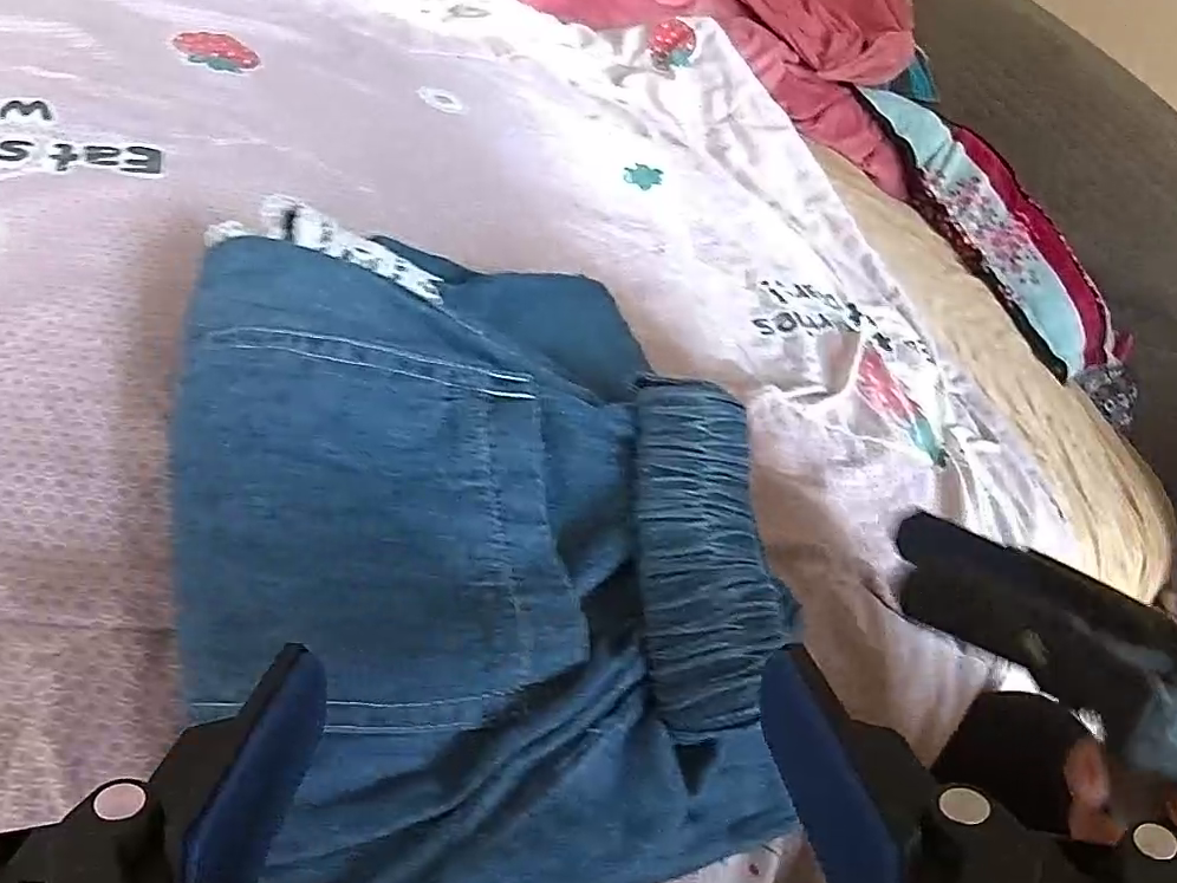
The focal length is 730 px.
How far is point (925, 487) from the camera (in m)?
0.37
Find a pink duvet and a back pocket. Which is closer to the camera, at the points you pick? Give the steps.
Pink duvet: pixel (785, 19), depth ≈ 99.2 cm
Back pocket: pixel (358, 494), depth ≈ 16.2 cm
Depths: 16.2 < 99.2
Closer to the camera: back pocket
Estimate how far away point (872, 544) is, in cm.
32.1
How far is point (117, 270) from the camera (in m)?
0.22
